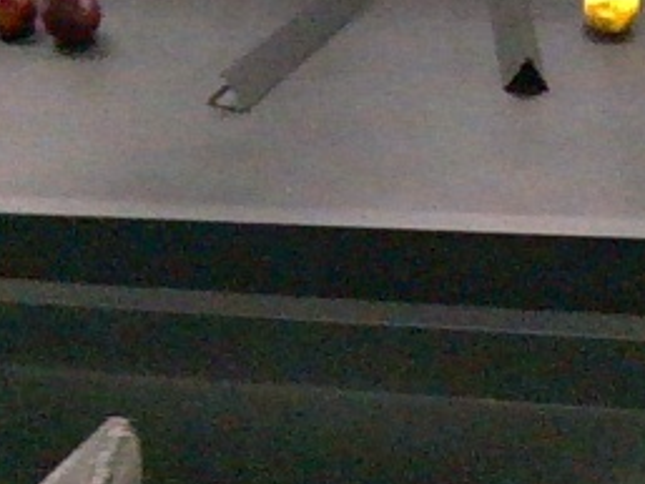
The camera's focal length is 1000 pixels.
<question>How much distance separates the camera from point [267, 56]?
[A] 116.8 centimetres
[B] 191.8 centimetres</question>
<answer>A</answer>
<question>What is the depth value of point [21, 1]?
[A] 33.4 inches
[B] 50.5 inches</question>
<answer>B</answer>
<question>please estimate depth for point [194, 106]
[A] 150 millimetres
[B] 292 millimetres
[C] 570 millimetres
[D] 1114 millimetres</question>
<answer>D</answer>
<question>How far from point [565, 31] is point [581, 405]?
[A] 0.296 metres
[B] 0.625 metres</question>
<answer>B</answer>
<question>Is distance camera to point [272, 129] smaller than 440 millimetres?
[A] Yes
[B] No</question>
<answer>B</answer>
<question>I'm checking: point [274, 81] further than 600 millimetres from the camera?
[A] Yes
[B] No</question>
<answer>A</answer>
